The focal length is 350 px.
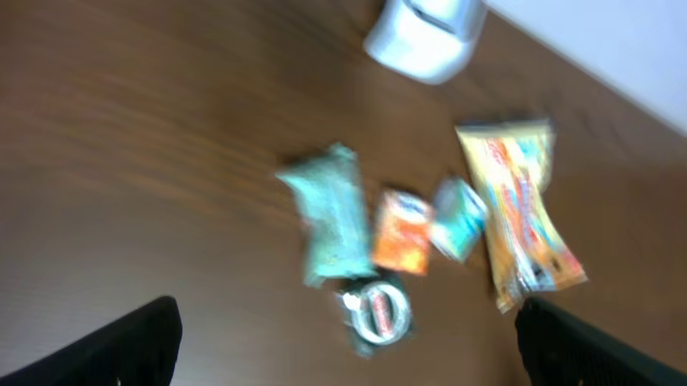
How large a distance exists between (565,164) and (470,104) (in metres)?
0.190

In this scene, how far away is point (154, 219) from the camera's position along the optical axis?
0.927 ft

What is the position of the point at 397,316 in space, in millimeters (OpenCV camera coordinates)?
(51, 122, 345)

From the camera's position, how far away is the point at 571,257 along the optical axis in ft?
1.383

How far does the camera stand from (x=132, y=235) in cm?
27.6

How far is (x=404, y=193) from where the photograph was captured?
38.4 centimetres

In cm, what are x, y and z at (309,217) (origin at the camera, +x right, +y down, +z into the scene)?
(-3.4, 2.2, 32.8)

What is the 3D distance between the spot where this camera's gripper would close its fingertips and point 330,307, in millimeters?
258

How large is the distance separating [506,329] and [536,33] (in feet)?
1.350

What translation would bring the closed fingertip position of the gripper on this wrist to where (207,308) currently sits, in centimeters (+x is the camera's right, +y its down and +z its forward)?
(-11.7, 6.4, 20.0)

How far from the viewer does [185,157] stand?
0.295m

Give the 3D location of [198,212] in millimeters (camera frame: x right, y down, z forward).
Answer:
(-126, 16, 297)

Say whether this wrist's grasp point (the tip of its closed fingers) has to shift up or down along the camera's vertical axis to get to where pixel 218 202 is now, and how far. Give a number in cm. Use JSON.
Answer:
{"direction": "up", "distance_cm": 2.6}

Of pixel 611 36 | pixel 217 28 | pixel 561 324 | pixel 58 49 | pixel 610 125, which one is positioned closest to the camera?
pixel 561 324

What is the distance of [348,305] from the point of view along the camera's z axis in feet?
1.106

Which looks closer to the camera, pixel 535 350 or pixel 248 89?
pixel 535 350

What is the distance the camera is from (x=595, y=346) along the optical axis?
0.066 meters

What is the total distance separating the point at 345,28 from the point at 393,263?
24.9 centimetres

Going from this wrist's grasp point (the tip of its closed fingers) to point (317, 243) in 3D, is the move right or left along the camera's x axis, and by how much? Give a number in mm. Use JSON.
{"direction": "left", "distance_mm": 25}

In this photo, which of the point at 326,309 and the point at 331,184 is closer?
the point at 331,184

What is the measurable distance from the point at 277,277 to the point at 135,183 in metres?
0.143

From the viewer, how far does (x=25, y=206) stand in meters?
0.249

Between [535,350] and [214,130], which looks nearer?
[535,350]

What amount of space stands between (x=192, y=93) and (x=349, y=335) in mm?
270

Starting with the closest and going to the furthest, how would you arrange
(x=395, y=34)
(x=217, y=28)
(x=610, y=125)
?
(x=217, y=28) < (x=395, y=34) < (x=610, y=125)

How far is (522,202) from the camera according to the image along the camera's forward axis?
403mm

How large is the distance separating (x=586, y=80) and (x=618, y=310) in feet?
1.182
